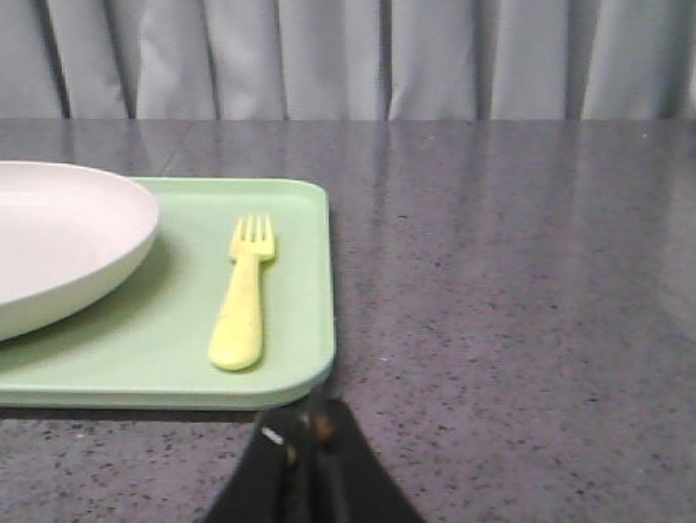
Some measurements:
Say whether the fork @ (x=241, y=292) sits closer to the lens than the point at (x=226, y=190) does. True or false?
True.
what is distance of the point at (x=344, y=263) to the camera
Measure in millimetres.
423 mm.
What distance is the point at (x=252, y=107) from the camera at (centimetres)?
74.8 cm.
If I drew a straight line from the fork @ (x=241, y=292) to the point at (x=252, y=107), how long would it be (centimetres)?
42.2 cm.
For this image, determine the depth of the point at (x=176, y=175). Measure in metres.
0.573 m.
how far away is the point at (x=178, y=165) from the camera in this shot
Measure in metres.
0.594 m.
